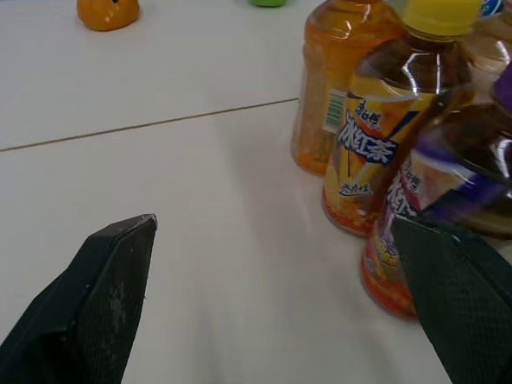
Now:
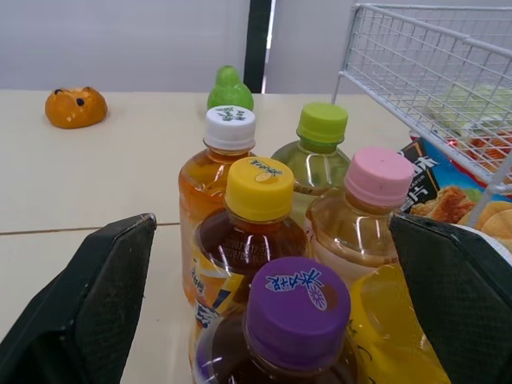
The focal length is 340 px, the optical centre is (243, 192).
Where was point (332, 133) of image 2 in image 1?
out of view
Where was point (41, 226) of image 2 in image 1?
[133, 121]
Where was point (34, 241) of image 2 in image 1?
[134, 133]
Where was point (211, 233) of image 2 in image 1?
[386, 62]
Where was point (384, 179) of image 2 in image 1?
out of view
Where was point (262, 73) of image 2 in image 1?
out of view
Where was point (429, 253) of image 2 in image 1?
on the gripper
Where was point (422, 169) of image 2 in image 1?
out of view
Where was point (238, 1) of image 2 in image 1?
out of view
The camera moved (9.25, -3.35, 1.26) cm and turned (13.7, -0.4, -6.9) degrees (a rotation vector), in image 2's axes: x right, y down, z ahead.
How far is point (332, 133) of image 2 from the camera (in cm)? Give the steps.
In image 1: out of view, so can't triangulate
Depth by eye ≈ 20.8 cm
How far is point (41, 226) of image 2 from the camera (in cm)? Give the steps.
In image 1: (133, 121)
Lens distortion: small
With the camera's turn undone = (133, 121) rotated by (-13.7, 0.4, 6.9) degrees = (143, 191)
Disparity in x = 143 − 41 = 102 px
Pixels from centre = 143 − 243 = -100 px
Depth = (focal length × move right − pixels from centre × move ahead) / disparity = (340 × 9.25 − (-100) × 1.26) / 102 = (3145 − (-126)) / 102 = 3271 / 102 = 32.1 cm
